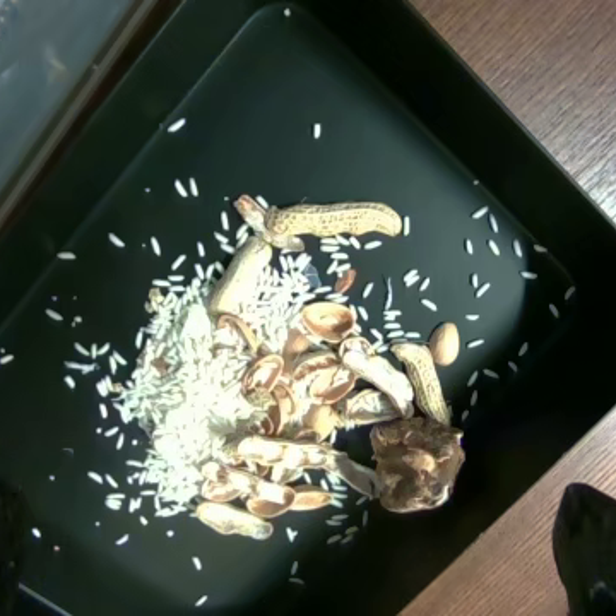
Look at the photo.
- Distance between end-effector fingertips and the black tray at [248, 69], in mm? No need to be exact. Number only.
= 156
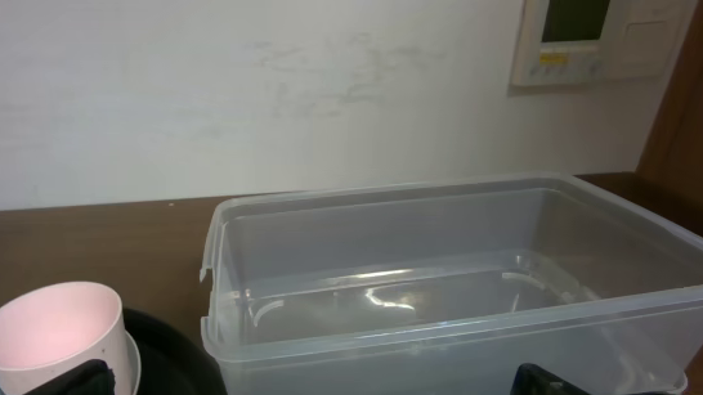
- Distance between end-effector fingertips and the pink cup at [57, 328], in mm? No need to be exact. Number only.
= 238
